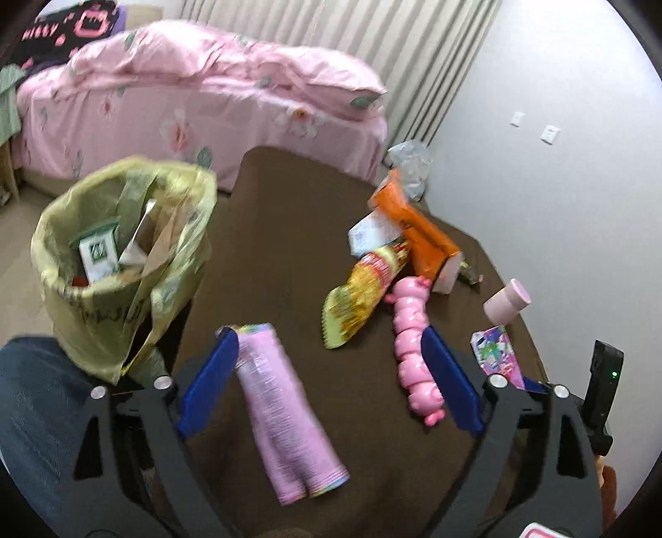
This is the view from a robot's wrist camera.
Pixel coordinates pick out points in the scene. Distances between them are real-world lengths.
Operator: I'd like to know the distance between the spot at column 272, row 161 and the spot at column 524, row 184.
Robot: roughly 108.7 centimeters
Operator: What's the length of the vector from the spot at column 224, row 324 to the spot at column 303, row 379?
Robot: roughly 6.6 centimeters
Operator: Where along the depth axis is the spot at column 219, row 411, counting from the camera?
Robot: roughly 12.1 centimeters
Operator: Let me know the depth of the spot at column 272, row 161.
Robot: roughly 36.1 centimeters
Operator: What distance is the spot at column 303, row 379 from the camera at?
Robot: roughly 15.9 centimeters
Operator: Distance from the spot at column 219, row 411 to the spot at column 390, row 188?
Robot: roughly 26.0 centimeters
Operator: How far off is the spot at column 390, row 188 from whoever took this picture?
Robot: roughly 26.7 centimeters
Operator: Which is nearer to the camera, would you say: the spot at column 524, row 184 or the spot at column 224, row 324?
Robot: the spot at column 224, row 324
